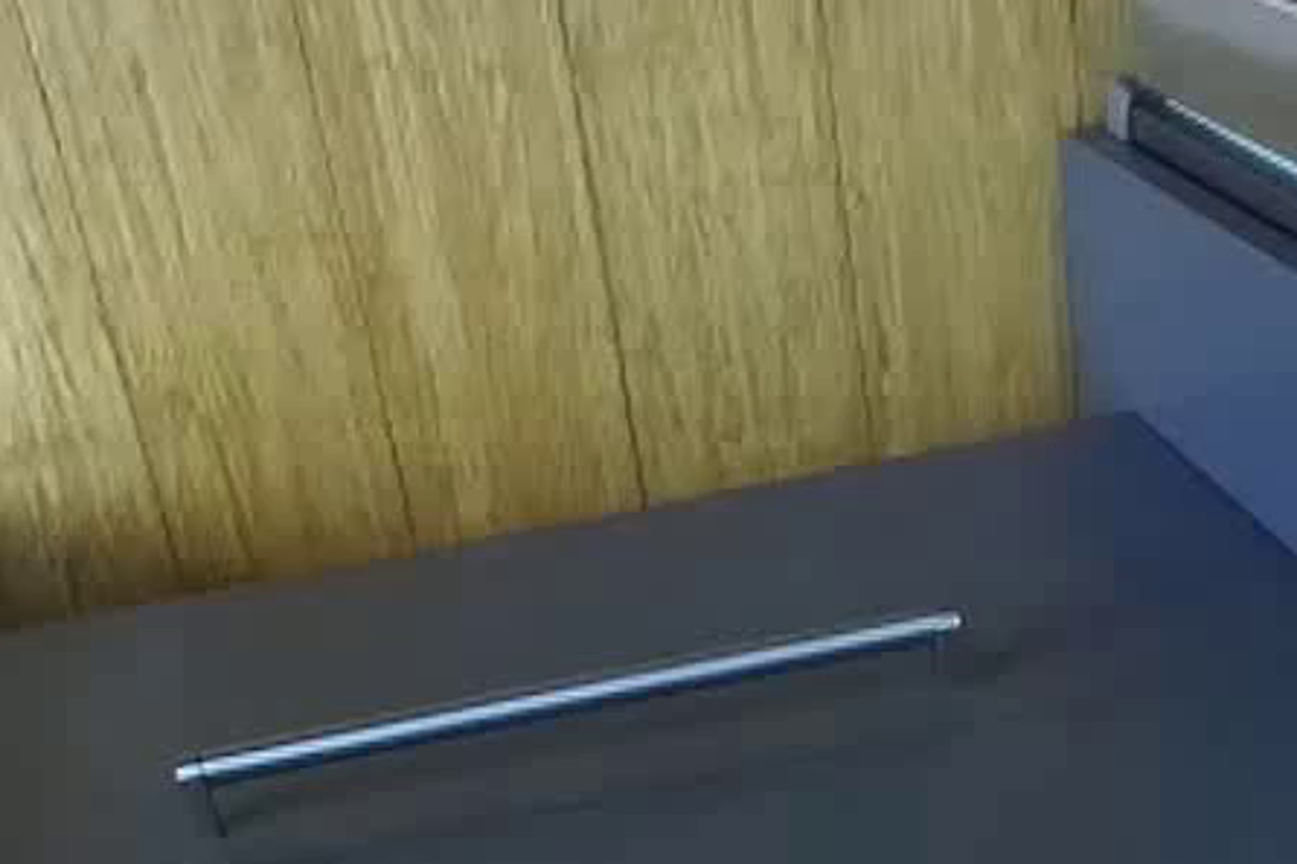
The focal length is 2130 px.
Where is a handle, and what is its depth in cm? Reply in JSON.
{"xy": [716, 667], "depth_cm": 91.3}
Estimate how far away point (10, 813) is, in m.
0.943
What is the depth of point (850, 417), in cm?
123.3
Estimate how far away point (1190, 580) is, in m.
0.949
